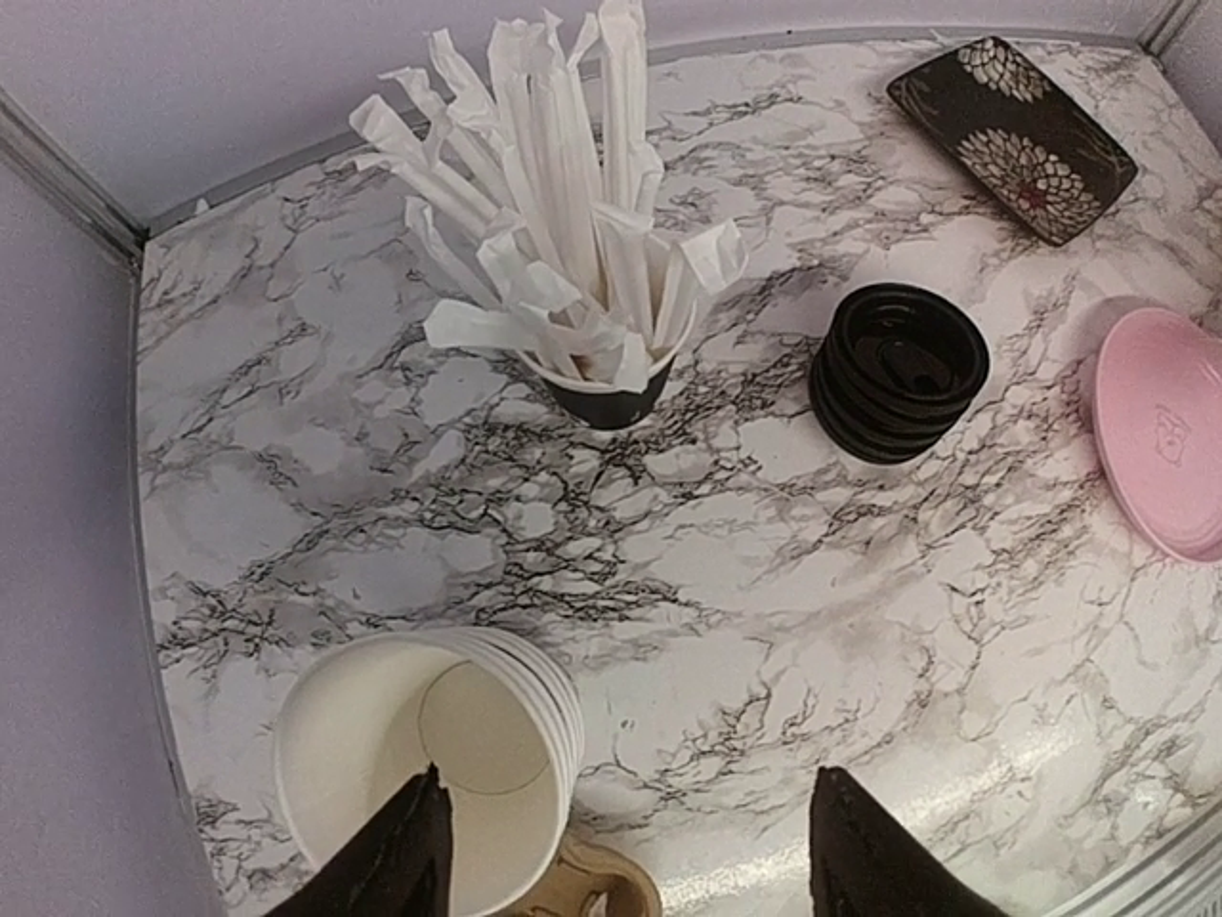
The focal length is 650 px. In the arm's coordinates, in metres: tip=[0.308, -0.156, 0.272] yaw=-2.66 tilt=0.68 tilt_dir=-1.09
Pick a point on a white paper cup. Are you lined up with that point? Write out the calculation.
White paper cup: pixel (461, 698)
Going straight down, the gripper lands at: (635, 683)
Gap right in the image ≈ -0.076 m
Gap up in the image ≈ -0.001 m
Image right, in the arm's axes = (cos(yaw), sin(yaw)) = (cos(-2.66), sin(-2.66)) = (-0.886, -0.463)
Image up, in the arm's axes = (-sin(yaw), cos(yaw)) = (0.463, -0.886)
Move = gap right × image right + gap up × image up = -0.076 × (-0.886, -0.463) + (-0.001) × (0.463, -0.886) = (0.067, 0.036) m
Target = tip + move = (0.308, -0.156) + (0.067, 0.036) = (0.375, -0.120) m
Distance to move = √(0.067² + 0.036²) = 0.076 m
Lined up (within 0.02 m)? 0.076 ≥ 0.02, so no
